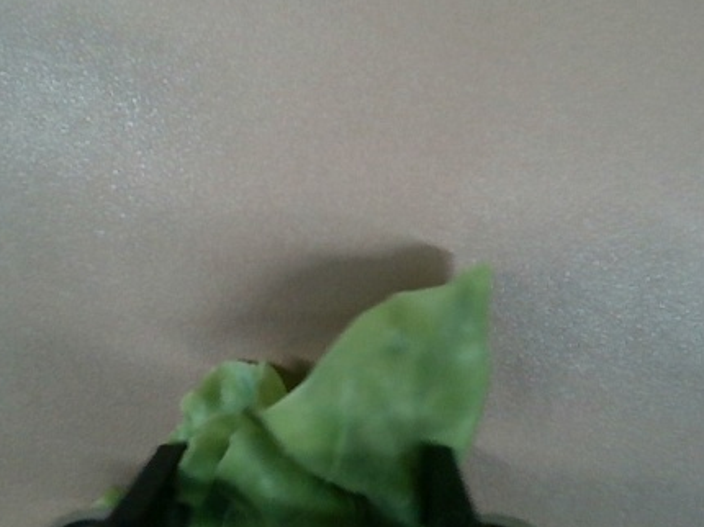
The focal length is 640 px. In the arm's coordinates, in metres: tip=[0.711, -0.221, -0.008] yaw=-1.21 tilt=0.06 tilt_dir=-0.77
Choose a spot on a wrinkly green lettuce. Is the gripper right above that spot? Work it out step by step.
Wrinkly green lettuce: pixel (298, 478)
Where the gripper would land: (305, 495)
Error right in the picture ≈ -0.001 m
Error up in the picture ≈ 0.017 m
Picture right, in the arm's axes = (cos(yaw), sin(yaw)) = (cos(-1.21), sin(-1.21)) = (0.353, -0.936)
Picture up, in the arm's axes = (-sin(yaw), cos(yaw)) = (0.936, 0.353)
Move = error right × picture right + error up × picture up = -0.001 × (0.353, -0.936) + 0.017 × (0.936, 0.353) = (0.016, 0.007) m
Target = tip + move = (0.711, -0.221) + (0.016, 0.007) = (0.727, -0.214) m
Distance to move = √(0.016² + 0.007²) = 0.017 m
Lined up (within 0.02 m)? 0.017 < 0.02, so yes
